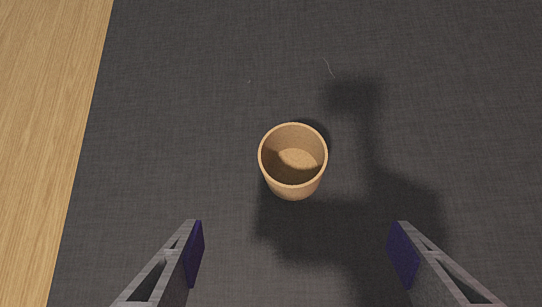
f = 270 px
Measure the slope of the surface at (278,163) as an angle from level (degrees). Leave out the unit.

0

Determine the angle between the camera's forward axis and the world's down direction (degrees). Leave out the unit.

20

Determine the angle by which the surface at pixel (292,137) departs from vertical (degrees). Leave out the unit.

0

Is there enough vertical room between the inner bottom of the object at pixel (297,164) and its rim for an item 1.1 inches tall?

yep

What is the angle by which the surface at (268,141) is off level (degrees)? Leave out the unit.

89

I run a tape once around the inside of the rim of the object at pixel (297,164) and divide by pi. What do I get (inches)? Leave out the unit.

1.7

